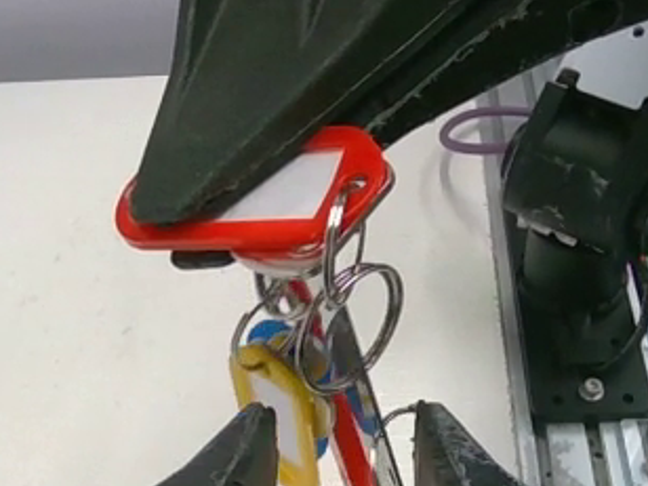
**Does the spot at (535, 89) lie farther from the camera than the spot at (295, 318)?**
yes

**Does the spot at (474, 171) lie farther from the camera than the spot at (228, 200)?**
yes

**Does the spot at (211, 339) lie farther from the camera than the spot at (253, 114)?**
yes

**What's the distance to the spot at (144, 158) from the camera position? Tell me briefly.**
I'd say 13.4 cm.

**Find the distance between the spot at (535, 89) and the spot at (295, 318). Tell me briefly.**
Straight line: 55.0 cm.

